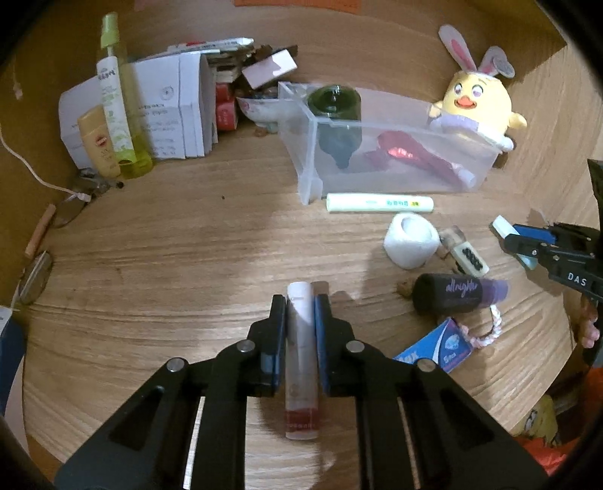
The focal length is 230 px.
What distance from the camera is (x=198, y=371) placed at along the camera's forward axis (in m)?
0.065

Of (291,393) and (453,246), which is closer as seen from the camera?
(291,393)

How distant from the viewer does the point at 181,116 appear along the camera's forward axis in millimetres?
205

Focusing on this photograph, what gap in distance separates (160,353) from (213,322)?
1.58 inches

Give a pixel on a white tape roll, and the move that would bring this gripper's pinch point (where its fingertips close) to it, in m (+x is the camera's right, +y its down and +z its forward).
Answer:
(411, 245), offset (0.075, -0.034, 0.014)

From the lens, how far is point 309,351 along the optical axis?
10.4cm

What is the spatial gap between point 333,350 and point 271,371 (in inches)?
0.89

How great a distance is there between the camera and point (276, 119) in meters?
0.289

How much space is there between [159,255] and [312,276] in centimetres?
11.7

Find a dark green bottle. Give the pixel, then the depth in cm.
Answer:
[335,113], 14.8 cm

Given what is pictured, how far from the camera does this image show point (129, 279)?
137 mm

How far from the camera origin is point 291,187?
8.51 inches

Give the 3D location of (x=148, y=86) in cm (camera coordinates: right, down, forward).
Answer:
(-17.1, -17.5, 17.0)

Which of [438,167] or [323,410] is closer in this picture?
[323,410]

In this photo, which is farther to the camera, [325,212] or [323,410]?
[325,212]

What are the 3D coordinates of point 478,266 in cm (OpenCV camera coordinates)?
(14.0, 1.8, 14.3)

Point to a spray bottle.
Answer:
(117, 113)

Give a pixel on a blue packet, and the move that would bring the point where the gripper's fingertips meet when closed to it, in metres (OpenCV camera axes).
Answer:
[437,349], offset (0.076, 0.024, -0.028)

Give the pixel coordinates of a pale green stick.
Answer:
[379,202]

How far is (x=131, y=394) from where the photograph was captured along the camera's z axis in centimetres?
8.5

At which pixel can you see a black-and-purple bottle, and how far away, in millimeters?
[458,298], 110 millimeters

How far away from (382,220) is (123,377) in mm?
229

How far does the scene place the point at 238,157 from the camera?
25.3 cm
